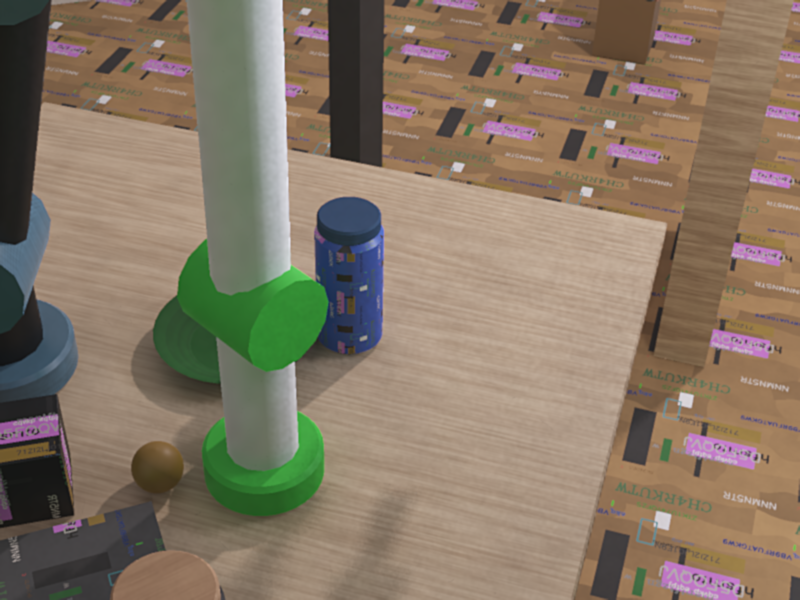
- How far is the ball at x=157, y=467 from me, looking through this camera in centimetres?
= 100.2
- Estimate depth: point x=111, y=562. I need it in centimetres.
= 95.5
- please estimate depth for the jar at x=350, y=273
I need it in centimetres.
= 109.4
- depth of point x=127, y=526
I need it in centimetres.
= 98.2
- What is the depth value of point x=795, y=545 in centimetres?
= 201.9
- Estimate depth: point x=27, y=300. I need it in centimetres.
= 104.3
